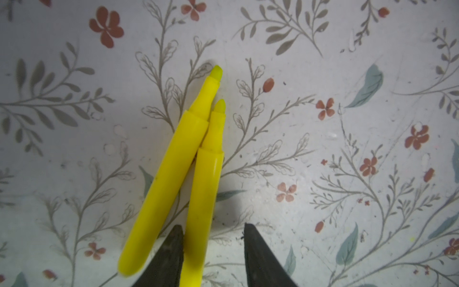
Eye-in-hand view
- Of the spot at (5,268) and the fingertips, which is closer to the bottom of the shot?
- the spot at (5,268)
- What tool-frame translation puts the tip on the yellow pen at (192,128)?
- left by 0.5 in, then up by 2.2 in, then forward by 0.5 in
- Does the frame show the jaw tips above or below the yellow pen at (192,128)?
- below
